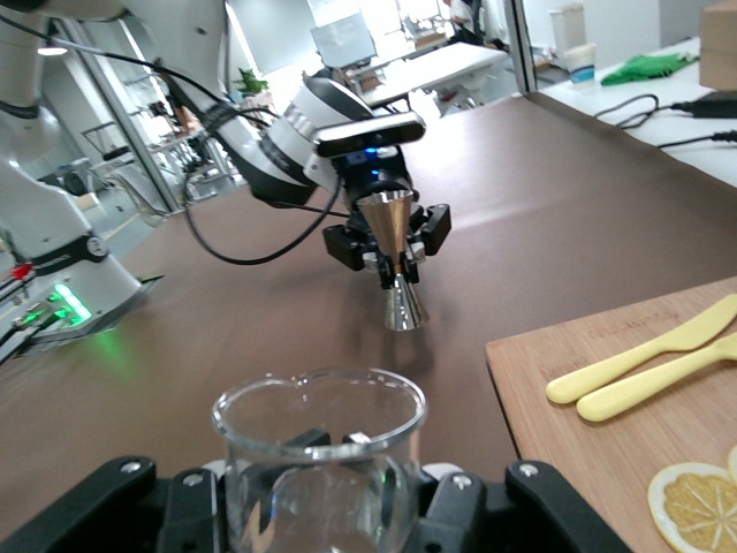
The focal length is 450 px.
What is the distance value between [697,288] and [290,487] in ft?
1.307

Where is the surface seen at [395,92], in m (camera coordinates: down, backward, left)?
(-0.985, -2.358, -0.127)

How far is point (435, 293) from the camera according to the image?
0.529m

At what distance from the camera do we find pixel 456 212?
0.711 m

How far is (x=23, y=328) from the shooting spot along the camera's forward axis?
784mm

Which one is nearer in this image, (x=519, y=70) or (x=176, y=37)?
(x=176, y=37)

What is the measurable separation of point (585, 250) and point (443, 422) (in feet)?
0.893

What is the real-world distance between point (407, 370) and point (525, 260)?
0.206 meters

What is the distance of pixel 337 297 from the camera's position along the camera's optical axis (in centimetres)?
60.1

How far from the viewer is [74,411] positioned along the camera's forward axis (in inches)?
22.67

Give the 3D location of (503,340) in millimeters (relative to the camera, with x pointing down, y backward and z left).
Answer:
(55, -394, -117)

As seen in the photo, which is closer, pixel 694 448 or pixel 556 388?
pixel 694 448

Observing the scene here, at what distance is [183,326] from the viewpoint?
2.248 feet

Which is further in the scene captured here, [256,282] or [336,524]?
[256,282]

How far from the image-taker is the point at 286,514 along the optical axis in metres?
0.098

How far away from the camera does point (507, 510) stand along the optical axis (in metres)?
0.101

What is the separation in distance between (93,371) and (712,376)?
0.739 metres
